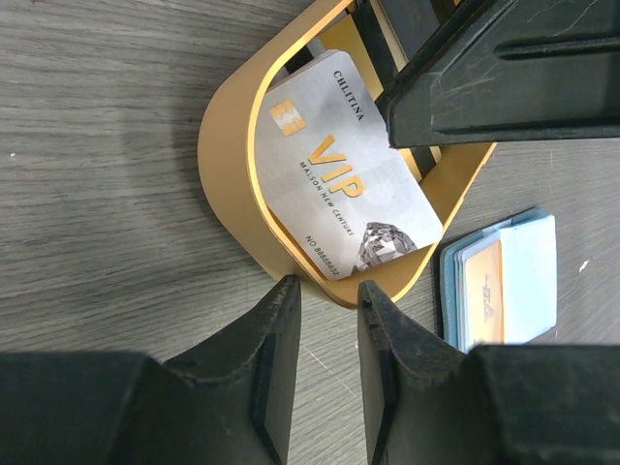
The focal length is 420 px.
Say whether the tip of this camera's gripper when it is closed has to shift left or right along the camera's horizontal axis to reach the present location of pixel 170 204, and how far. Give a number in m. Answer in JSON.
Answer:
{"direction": "left", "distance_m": 0.055}

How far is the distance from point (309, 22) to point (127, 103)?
0.211 feet

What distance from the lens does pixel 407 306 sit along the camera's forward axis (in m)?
0.239

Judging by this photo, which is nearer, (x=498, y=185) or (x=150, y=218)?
(x=150, y=218)

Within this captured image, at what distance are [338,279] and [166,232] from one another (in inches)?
2.58

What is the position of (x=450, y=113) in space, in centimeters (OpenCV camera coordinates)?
(3.9, -3.3, 11.4)

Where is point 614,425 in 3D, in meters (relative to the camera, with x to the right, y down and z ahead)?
(0.022, 0.014, 0.029)

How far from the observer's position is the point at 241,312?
0.170 metres

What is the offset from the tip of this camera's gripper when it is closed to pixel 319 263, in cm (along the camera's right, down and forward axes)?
(-0.3, -0.7, 1.0)

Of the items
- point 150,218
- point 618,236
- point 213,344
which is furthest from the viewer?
point 618,236

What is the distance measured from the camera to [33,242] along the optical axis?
0.410ft

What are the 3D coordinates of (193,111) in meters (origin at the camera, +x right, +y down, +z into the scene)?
(-0.041, -0.043, 0.152)

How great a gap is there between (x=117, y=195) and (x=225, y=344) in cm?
7.7

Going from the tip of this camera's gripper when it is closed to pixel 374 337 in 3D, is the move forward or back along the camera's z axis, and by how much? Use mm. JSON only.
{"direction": "back", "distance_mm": 59}

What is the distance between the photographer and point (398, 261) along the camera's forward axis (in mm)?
173

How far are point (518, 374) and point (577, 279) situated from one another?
1.547 ft

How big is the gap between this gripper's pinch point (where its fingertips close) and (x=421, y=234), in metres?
0.043

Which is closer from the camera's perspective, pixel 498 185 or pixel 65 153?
pixel 65 153

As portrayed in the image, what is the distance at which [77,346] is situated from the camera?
0.134 m

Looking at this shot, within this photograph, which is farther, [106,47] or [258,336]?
[106,47]

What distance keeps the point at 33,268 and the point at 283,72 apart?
10.2 cm

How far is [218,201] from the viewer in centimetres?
14.2

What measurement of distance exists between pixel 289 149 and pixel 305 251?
0.127 ft

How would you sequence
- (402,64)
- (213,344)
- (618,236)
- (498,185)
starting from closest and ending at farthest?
(213,344) < (402,64) < (498,185) < (618,236)

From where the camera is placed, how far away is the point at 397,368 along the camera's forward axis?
6.6 centimetres

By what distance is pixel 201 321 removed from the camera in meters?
0.159

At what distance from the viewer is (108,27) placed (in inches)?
5.22
